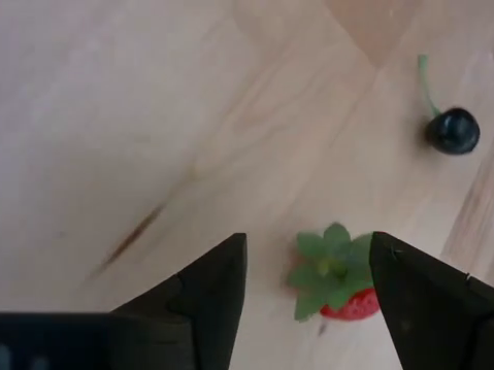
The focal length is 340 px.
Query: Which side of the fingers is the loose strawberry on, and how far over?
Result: Right by 1.5 cm
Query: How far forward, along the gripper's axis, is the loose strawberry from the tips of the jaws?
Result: Around 0.8 cm
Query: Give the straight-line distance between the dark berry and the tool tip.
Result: Around 10.4 cm
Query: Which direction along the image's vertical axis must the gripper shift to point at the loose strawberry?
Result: Down
